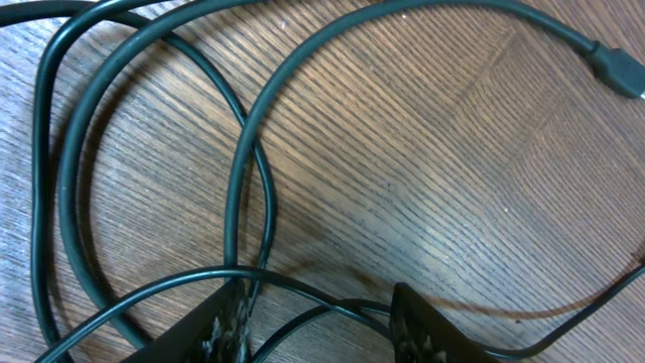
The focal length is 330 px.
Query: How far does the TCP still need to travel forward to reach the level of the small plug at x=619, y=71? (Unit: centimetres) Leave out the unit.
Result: 6.9
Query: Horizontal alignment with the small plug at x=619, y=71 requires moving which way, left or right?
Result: right
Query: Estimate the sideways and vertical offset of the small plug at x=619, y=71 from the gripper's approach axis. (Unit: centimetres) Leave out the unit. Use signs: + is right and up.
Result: (12.2, 5.5)
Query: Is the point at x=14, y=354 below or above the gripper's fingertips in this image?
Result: below
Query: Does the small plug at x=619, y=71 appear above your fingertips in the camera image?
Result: yes
